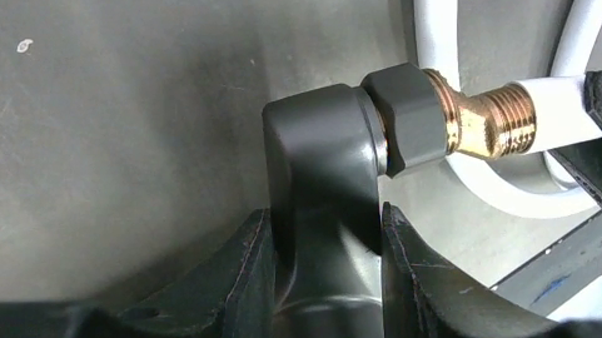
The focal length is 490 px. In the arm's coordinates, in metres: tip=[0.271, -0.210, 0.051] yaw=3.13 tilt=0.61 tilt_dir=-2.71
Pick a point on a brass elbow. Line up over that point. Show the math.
Brass elbow: pixel (491, 124)
Going straight down, the gripper lands at: (329, 220)
Error right in the picture ≈ 0.043 m
Error up in the picture ≈ 0.029 m
Picture right, in the arm's axes = (cos(yaw), sin(yaw)) = (cos(3.13), sin(3.13)) = (-1.000, 0.012)
Picture up, in the arm's axes = (-sin(yaw), cos(yaw)) = (-0.012, -1.000)
Move = error right · picture right + error up · picture up = 0.043 · (-1.000, 0.012) + 0.029 · (-0.012, -1.000) = (-0.043, -0.028) m
Goal = tip + move = (0.271, -0.210) + (-0.043, -0.028) = (0.228, -0.238) m
Length of the move = √((-0.043)² + (-0.028)²) = 0.051 m
Lined up before moving (within 0.02 m)? 0.051 ≥ 0.02, so no
